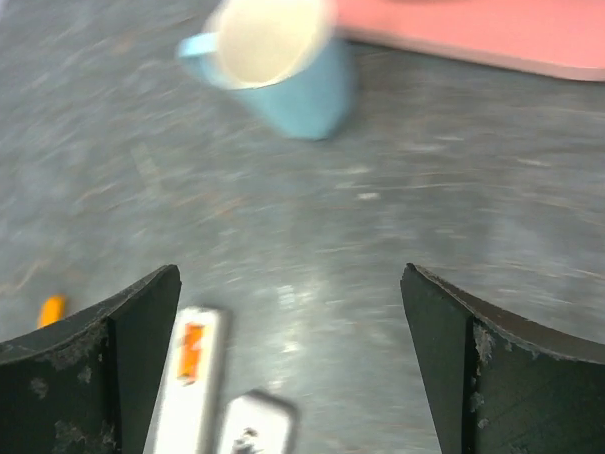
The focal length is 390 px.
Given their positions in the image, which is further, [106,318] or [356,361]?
[356,361]

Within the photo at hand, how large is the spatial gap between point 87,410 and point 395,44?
32.4 cm

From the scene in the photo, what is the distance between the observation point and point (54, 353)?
0.245 feet

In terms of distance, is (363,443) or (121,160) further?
(121,160)

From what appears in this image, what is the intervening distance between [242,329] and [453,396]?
9.76 inches

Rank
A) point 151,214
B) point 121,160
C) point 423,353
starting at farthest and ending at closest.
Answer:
point 121,160 > point 151,214 > point 423,353

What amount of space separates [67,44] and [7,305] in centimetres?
32.5

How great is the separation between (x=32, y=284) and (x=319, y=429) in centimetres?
34.6

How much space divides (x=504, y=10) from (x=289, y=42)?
164 mm

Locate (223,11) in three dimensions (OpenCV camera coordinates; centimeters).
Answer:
(-5.3, -14.5, 26.0)

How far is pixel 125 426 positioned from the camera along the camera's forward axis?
0.336ft

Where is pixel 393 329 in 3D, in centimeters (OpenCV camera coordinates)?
(6.7, 7.6, 29.0)

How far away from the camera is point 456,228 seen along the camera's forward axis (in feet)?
0.949

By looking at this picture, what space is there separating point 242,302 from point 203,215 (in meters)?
0.091

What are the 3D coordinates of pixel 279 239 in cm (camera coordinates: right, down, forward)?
(-2.0, 1.1, 33.4)

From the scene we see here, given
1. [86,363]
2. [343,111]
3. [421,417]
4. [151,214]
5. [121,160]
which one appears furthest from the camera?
[121,160]

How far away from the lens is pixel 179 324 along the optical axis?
32.7 centimetres

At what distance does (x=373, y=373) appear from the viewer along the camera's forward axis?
0.945ft

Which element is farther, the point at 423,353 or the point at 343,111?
the point at 343,111

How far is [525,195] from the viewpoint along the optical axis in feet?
0.914

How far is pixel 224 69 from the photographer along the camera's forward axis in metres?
0.252

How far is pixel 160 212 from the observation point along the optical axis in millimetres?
381

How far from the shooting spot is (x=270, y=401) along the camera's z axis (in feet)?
1.007
